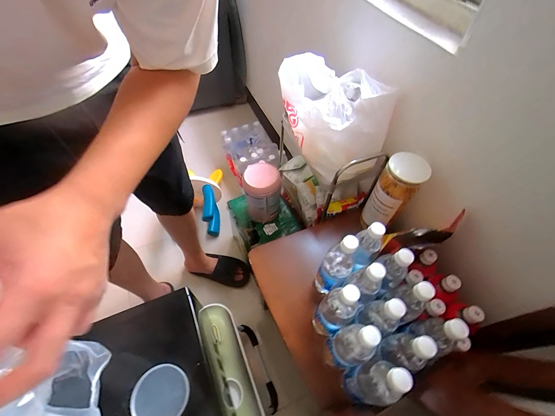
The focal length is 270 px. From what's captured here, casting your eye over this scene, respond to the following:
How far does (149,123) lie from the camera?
0.315m

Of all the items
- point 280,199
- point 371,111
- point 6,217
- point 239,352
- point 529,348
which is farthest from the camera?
point 280,199

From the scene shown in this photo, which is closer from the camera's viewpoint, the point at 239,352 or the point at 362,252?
the point at 362,252

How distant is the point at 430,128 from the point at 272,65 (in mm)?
910

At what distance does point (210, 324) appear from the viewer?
802mm

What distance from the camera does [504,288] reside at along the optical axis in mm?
658

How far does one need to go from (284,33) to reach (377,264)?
102.2cm

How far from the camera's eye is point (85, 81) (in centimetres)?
44.8

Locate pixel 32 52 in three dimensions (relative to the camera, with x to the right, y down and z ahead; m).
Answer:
(-0.247, -0.157, 0.270)

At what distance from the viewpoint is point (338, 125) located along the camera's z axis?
647 millimetres

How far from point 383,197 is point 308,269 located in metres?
0.274

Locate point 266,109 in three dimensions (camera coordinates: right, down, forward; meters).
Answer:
(-0.065, -0.570, 1.545)

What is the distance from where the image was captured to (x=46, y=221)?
0.660 ft

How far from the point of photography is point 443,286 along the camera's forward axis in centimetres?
60.0

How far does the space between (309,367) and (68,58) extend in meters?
0.686

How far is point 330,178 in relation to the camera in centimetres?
71.1

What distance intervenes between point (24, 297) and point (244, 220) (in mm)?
825

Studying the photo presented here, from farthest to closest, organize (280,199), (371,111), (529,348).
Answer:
(280,199) > (371,111) > (529,348)

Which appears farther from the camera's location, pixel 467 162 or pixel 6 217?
pixel 467 162

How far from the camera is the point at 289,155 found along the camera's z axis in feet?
4.452

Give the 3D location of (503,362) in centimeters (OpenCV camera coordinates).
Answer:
(35.1, 23.9, 41.6)

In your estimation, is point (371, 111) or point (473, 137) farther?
point (371, 111)

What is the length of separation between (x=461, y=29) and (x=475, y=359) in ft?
2.039
